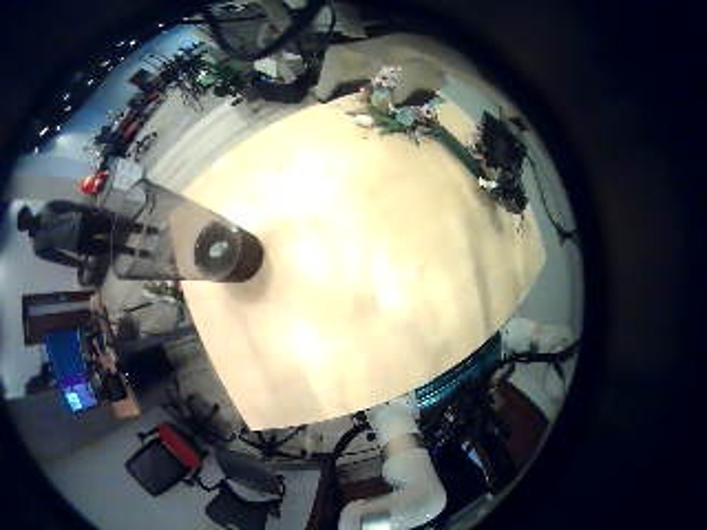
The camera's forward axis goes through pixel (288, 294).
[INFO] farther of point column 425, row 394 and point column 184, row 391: point column 184, row 391
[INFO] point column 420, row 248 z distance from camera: 26.4cm
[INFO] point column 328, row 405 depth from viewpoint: 33.2cm
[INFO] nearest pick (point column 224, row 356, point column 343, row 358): point column 343, row 358
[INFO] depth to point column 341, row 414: 32.4cm
